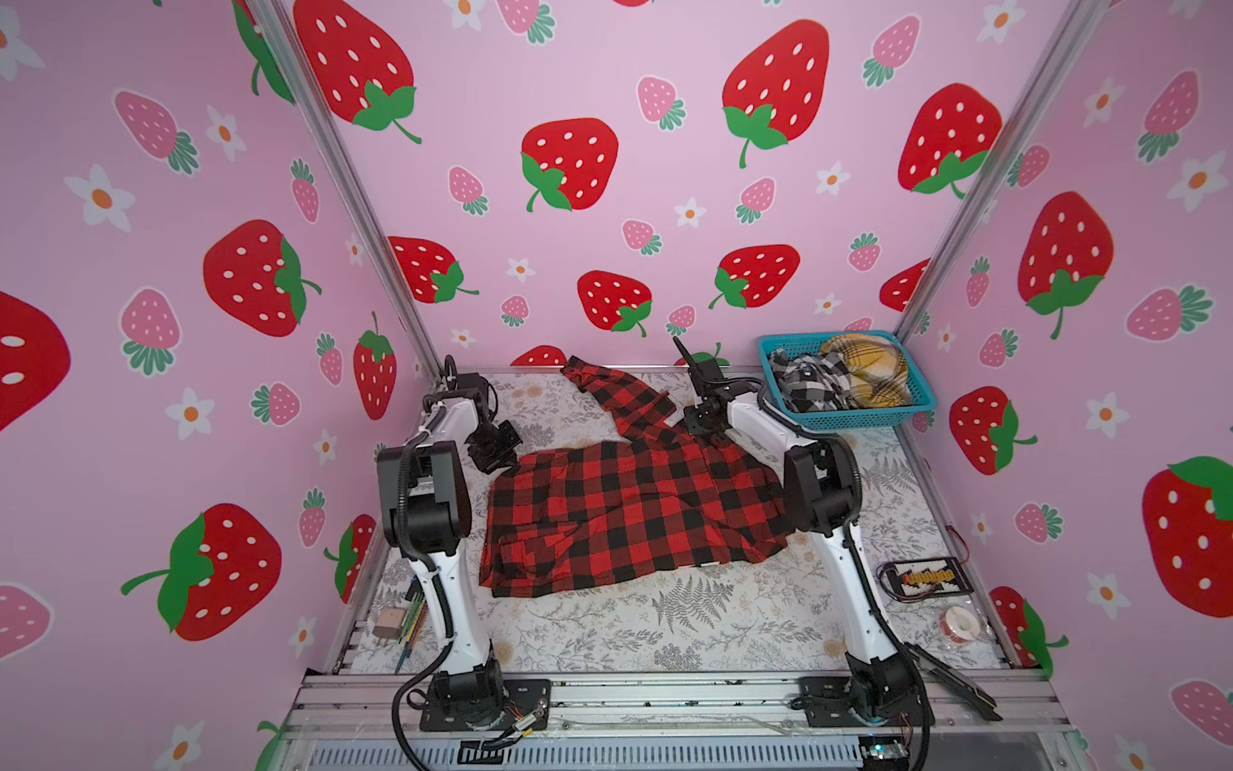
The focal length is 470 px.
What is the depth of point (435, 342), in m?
1.200
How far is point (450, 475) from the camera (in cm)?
58.1
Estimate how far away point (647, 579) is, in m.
0.885
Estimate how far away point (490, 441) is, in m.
0.881
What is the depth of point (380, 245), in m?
0.959
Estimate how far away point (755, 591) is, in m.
0.874
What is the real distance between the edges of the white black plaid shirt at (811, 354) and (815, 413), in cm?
17.4
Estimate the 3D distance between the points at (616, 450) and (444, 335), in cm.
54.4
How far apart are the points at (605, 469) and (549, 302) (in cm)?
42.2
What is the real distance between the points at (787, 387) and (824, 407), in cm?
9.1
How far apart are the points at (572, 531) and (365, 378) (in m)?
0.527
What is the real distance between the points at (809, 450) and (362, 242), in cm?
93.5
